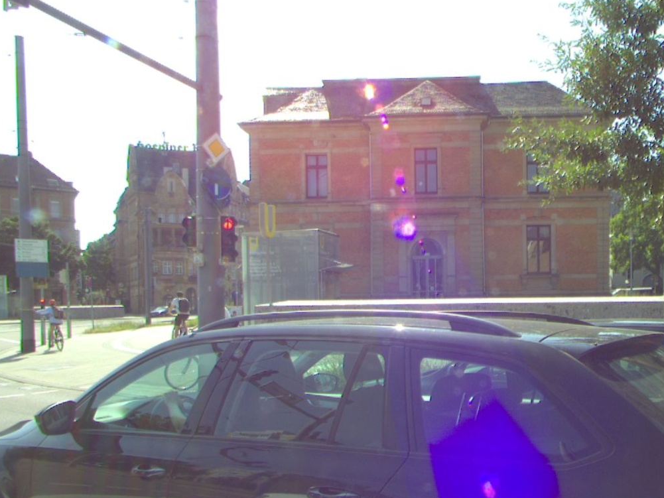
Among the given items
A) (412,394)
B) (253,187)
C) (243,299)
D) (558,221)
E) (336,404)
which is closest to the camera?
(412,394)

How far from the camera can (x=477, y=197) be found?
34784mm

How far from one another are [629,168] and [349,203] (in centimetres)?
2980

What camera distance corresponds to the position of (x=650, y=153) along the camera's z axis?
273 inches

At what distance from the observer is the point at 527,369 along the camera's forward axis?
1.99 m

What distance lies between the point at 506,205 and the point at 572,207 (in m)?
3.61

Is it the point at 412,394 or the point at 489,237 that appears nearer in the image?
the point at 412,394

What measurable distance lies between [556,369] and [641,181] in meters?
5.69

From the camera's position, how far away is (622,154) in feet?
22.3

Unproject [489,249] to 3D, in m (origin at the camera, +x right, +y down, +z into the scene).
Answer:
(8.74, -0.02, 35.25)

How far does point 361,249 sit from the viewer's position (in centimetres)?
3674

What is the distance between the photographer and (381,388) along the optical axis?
11.1 ft

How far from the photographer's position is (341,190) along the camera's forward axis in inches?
1465

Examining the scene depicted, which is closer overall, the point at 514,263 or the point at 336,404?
the point at 336,404

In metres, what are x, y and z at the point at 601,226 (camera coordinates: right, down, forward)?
(14.68, -1.28, 34.05)

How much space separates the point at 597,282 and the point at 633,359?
3452 centimetres

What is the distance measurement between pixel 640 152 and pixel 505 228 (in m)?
29.2

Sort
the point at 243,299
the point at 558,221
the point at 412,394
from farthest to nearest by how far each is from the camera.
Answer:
the point at 558,221, the point at 243,299, the point at 412,394

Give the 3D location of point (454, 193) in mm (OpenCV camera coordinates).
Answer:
(6656, -2892, 35147)

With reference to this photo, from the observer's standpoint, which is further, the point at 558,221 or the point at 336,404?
the point at 558,221

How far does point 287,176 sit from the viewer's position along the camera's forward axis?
124ft

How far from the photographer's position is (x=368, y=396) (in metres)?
3.36

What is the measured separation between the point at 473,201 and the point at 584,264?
694 cm
